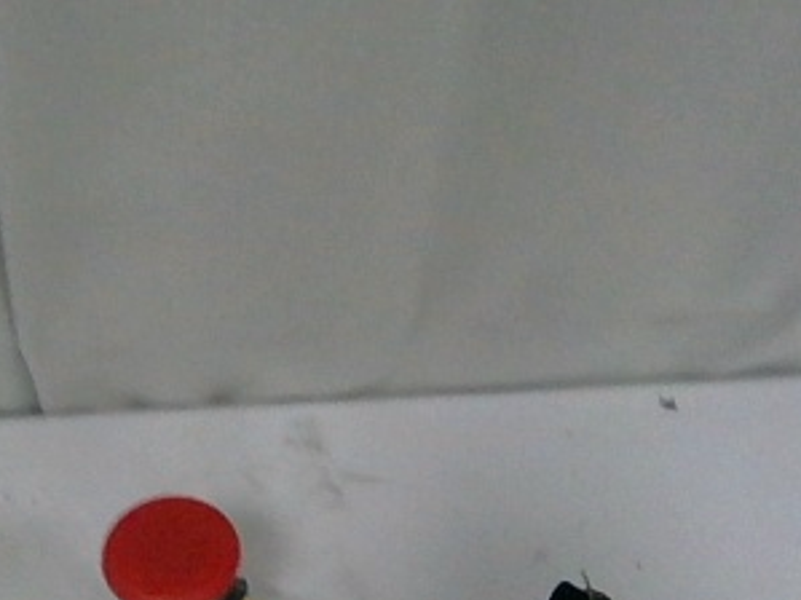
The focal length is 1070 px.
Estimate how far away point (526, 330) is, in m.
0.396
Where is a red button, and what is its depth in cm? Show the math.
Location: (172, 555)
Edge pixels: (103, 559), (239, 559)
Apparent span = 239 - 103 = 136 px
Real span ≈ 3.8 cm
Distance = focal length · real span / apparent span = 1070 · 3.8 / 136 = 29.9 cm
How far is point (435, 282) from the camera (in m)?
0.369
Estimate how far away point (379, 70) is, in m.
0.292
